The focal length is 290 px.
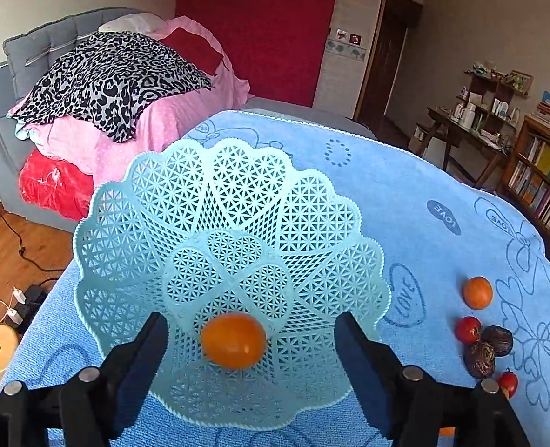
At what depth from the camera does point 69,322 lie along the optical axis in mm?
156

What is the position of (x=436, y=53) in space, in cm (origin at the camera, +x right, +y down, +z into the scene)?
(245.0, -254.6, 320.2)

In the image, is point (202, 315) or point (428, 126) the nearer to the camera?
point (202, 315)

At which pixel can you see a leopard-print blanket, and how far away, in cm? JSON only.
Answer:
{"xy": [117, 74], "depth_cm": 88.8}

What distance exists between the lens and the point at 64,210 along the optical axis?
41.60 inches

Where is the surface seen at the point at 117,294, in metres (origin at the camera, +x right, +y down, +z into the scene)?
(-0.102, 0.046, 0.162)

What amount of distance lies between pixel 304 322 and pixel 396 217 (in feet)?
0.782

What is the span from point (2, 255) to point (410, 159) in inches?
66.20

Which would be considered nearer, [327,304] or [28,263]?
[327,304]

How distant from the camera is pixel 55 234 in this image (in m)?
1.140

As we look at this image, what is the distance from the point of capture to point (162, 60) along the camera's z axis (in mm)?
1109

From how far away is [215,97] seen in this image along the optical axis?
1.341 meters

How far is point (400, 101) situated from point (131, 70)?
4.690 meters

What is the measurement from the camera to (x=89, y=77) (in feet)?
2.968

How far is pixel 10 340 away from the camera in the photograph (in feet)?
1.822

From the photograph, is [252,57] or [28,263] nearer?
[28,263]

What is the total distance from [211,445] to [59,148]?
129.4 cm

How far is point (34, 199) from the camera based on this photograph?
1035 millimetres
